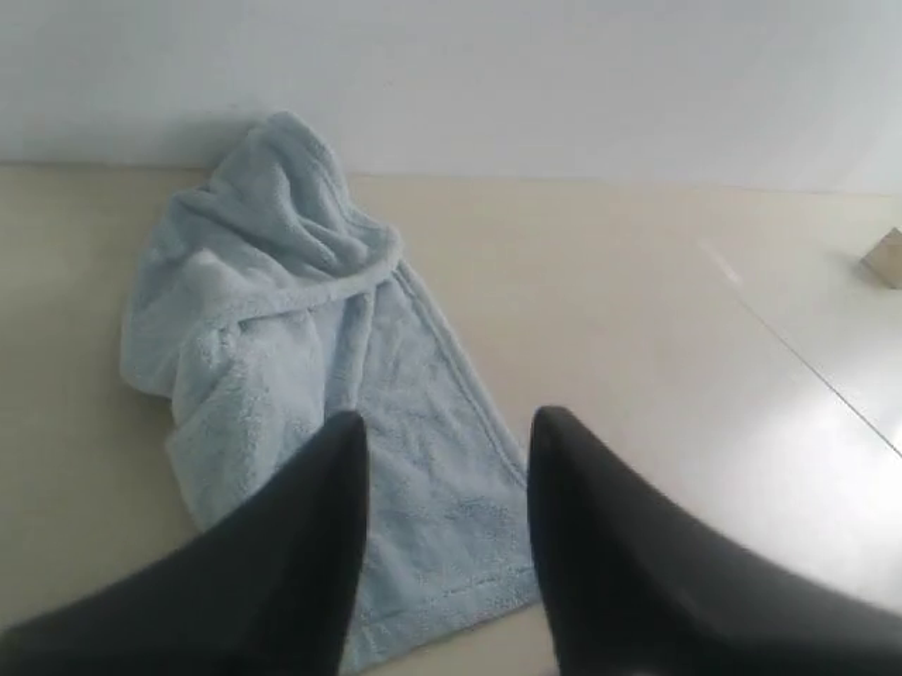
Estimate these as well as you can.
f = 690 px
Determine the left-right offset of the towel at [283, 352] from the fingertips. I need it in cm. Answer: 10.9 cm to the left
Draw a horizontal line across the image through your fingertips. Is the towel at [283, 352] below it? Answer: no
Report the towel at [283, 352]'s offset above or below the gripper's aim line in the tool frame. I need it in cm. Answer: 11.6 cm down
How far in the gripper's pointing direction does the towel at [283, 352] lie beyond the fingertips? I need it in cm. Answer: approx. 31.4 cm
